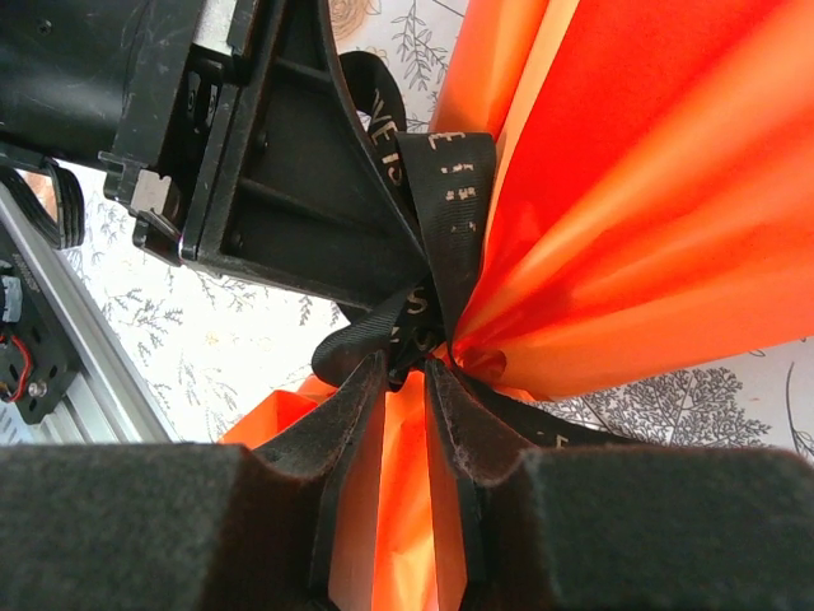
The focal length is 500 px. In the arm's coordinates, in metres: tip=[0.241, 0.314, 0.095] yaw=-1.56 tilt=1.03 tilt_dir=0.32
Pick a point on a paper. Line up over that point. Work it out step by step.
Paper: pixel (662, 191)
Going straight down, the gripper lands at: (421, 366)
Offset right in the picture ≈ 0.071 m
Offset up in the picture ≈ 0.046 m
Picture right, in the arm's axes = (cos(yaw), sin(yaw)) = (cos(-1.56), sin(-1.56)) = (0.011, -1.000)
Picture up, in the arm's axes = (-sin(yaw), cos(yaw)) = (1.000, 0.011)
Move = offset right × picture right + offset up × picture up = 0.071 × (0.011, -1.000) + 0.046 × (1.000, 0.011) = (0.047, -0.070) m
Target = tip + move = (0.241, 0.314) + (0.047, -0.070) = (0.288, 0.244) m
Length of the move = √(0.047² + (-0.070)²) = 0.084 m
Lined up already (within 0.02 m)? 0.084 ≥ 0.02, so no
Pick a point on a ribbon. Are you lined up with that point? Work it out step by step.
Ribbon: pixel (445, 204)
Going straight down, the gripper lands at: (421, 366)
Offset right in the picture ≈ 0.012 m
Offset up in the picture ≈ 0.049 m
Picture right, in the arm's axes = (cos(yaw), sin(yaw)) = (cos(-1.56), sin(-1.56)) = (0.011, -1.000)
Picture up, in the arm's axes = (-sin(yaw), cos(yaw)) = (1.000, 0.011)
Move = offset right × picture right + offset up × picture up = 0.012 × (0.011, -1.000) + 0.049 × (1.000, 0.011) = (0.049, -0.011) m
Target = tip + move = (0.241, 0.314) + (0.049, -0.011) = (0.290, 0.303) m
Length of the move = √(0.049² + (-0.011)²) = 0.050 m
Lined up (within 0.02 m)? 0.050 ≥ 0.02, so no
